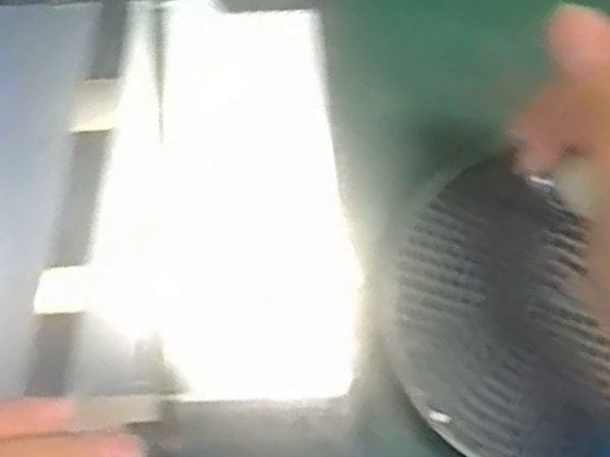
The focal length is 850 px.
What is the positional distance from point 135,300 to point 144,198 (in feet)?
0.111

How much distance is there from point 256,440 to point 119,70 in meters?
0.130

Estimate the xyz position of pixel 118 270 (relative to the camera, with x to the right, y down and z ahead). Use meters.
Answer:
(-0.062, 0.014, 0.278)

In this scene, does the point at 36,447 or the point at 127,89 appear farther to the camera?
the point at 127,89

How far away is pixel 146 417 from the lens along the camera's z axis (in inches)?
10.79

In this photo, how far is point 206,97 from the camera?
0.284 m

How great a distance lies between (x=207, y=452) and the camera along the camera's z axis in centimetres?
27.4

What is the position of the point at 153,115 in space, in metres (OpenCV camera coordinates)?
(-0.051, -0.038, 0.282)

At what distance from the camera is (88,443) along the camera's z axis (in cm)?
25.9

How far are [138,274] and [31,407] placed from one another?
0.175 ft

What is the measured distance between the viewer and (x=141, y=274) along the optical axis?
0.278 meters

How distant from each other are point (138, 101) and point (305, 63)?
59 mm

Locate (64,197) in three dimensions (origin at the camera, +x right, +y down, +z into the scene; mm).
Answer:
(-81, -10, 279)

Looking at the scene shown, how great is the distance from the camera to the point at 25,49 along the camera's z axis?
0.278 m

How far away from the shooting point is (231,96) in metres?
0.285

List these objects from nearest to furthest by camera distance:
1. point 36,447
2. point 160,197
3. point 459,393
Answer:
point 36,447 < point 160,197 < point 459,393

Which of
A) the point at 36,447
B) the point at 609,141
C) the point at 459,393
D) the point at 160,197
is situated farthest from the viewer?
the point at 459,393

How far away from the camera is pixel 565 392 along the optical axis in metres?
0.314

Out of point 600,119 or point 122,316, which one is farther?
point 122,316

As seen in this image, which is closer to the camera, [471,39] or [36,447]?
[36,447]

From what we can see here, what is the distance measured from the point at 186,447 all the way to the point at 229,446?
13mm

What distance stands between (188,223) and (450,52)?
0.110m

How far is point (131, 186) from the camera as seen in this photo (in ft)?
0.919
